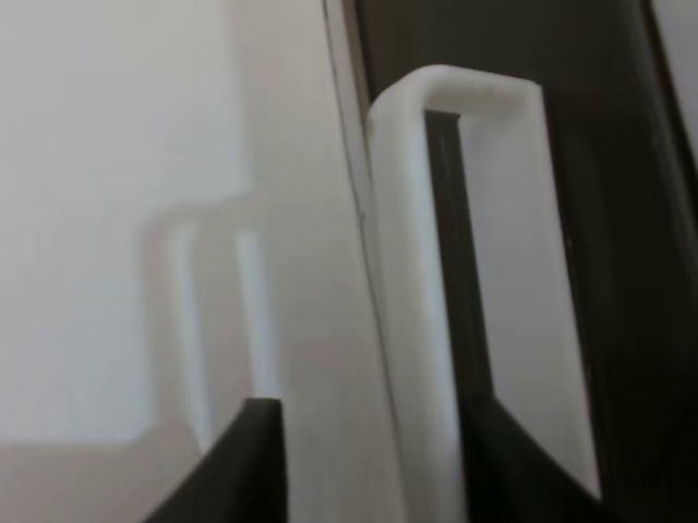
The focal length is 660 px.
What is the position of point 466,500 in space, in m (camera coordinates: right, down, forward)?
(0.018, 0.038, 0.106)

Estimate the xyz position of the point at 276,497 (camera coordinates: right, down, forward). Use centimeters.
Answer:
(-1.2, 3.8, 10.8)

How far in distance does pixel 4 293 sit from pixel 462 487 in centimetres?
9.2

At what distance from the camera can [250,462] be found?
0.305ft

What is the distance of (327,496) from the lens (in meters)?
0.15

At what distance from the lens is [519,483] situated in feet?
0.28

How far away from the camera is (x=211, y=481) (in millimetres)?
88

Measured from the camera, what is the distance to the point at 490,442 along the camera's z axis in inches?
3.82

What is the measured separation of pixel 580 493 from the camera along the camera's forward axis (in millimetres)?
85

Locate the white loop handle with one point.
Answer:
(420, 283)

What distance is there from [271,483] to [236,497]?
0.02 metres

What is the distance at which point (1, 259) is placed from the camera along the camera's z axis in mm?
130

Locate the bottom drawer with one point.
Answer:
(633,328)

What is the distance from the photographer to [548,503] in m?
0.08
